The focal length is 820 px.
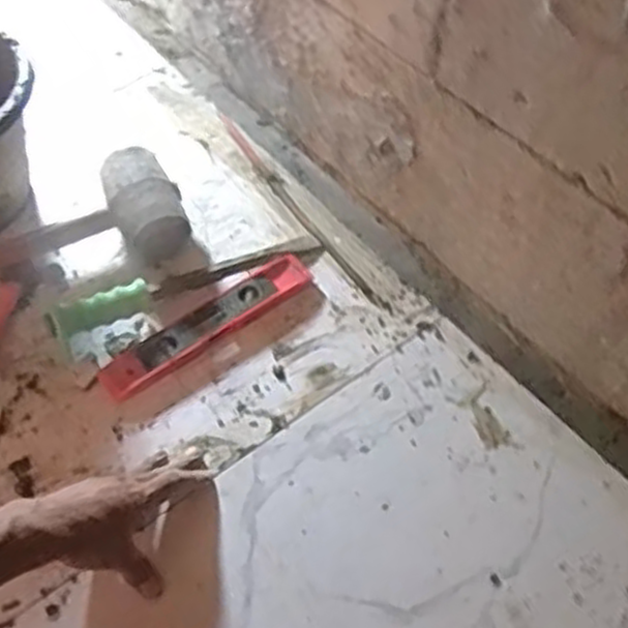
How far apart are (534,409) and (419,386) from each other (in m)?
0.107

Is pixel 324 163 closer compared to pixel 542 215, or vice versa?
pixel 542 215

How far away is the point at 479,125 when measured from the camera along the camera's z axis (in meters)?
0.669

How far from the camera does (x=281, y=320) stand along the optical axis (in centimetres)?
80.3

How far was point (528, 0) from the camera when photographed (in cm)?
55.2

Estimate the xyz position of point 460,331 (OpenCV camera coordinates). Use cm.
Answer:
(14.2, 1.7, 79.0)

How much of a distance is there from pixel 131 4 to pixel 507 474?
31.31 inches

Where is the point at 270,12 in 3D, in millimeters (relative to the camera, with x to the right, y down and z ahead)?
(-44, -306, 832)

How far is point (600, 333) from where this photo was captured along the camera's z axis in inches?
26.76

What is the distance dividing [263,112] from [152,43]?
232 millimetres

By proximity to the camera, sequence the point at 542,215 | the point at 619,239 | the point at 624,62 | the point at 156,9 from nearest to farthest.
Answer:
the point at 624,62, the point at 619,239, the point at 542,215, the point at 156,9

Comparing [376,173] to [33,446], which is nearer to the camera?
[33,446]

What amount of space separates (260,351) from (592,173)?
1.141ft

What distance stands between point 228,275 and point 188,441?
0.178 metres

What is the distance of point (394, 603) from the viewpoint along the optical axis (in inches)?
25.38

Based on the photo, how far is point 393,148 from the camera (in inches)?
30.99

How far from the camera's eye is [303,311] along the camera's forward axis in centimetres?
80.9

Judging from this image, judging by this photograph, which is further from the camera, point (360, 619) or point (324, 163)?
point (324, 163)

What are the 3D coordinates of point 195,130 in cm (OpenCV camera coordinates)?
(-14.1, -21.7, 97.4)

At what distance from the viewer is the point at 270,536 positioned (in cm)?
68.1

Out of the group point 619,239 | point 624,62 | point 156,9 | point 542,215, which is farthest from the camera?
point 156,9

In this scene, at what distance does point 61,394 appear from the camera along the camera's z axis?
75.3 cm

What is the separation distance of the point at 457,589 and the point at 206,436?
0.828ft
